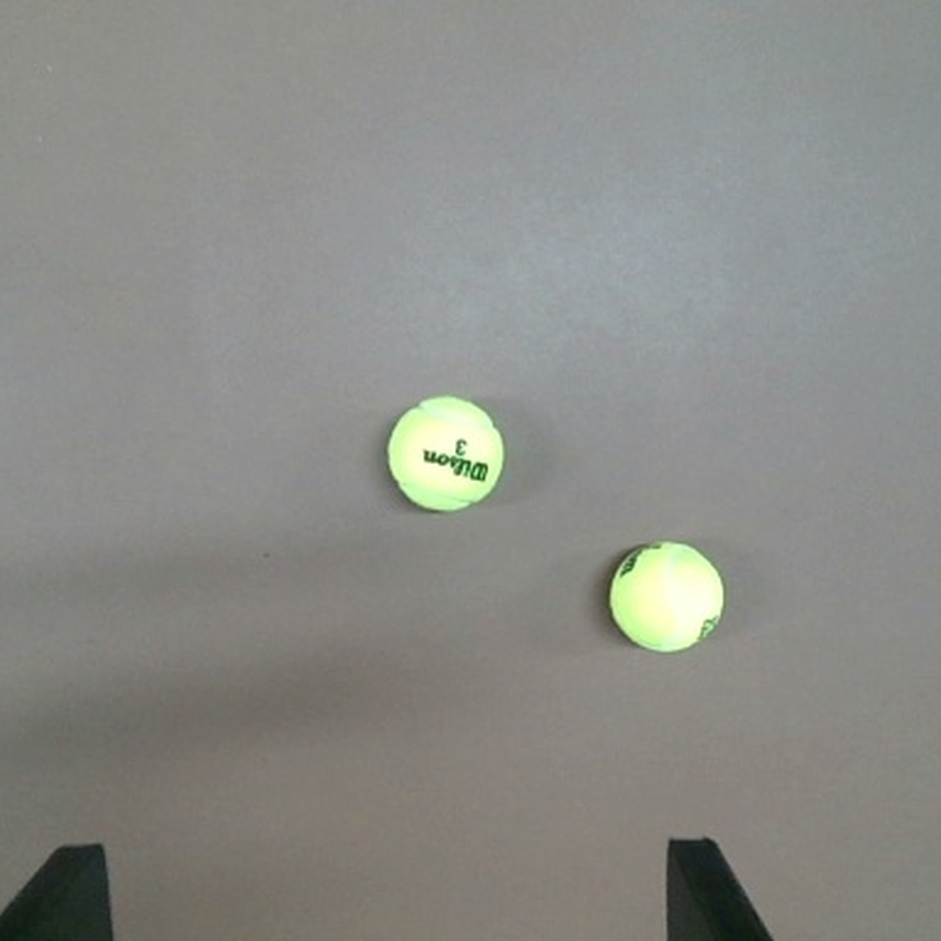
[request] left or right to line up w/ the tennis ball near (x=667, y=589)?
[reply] Right.
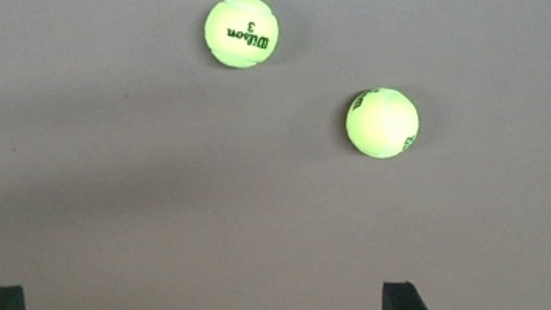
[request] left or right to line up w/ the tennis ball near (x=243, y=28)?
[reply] Right.
